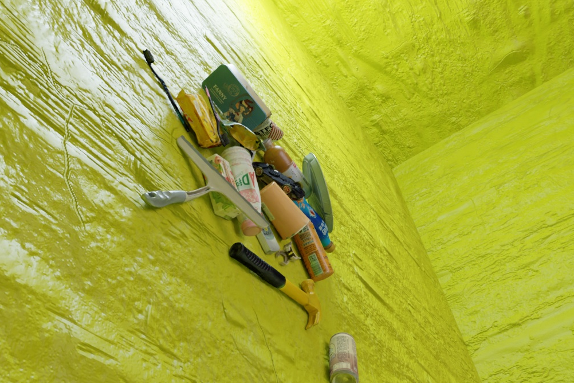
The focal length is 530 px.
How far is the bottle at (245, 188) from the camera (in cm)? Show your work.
Opposite edges: (234, 146), (256, 234)
Real span ≈ 18.7 cm
Apparent span = √((256 − 234)² + (234 − 146)²) = 91 px
Depth = focal length × real span ÷ apparent span = 530 × 18.7 ÷ 91 = 108.9 cm
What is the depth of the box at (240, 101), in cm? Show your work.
Opposite edges: (213, 71), (257, 126)
Real span ≈ 17.3 cm
Apparent span = √((257 − 213)² + (126 − 71)²) = 70 px
Depth = focal length × real span ÷ apparent span = 530 × 17.3 ÷ 70 = 131.0 cm
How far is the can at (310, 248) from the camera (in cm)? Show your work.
Opposite edges: (302, 229), (324, 279)
Real span ≈ 13.4 cm
Apparent span = √((324 − 302)² + (279 − 229)²) = 55 px
Depth = focal length × real span ÷ apparent span = 530 × 13.4 ÷ 55 = 129.1 cm
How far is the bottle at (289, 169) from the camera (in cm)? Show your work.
Opposite edges: (264, 140), (310, 194)
Real span ≈ 18.7 cm
Apparent span = √((310 − 264)² + (194 − 140)²) = 71 px
Depth = focal length × real span ÷ apparent span = 530 × 18.7 ÷ 71 = 139.6 cm
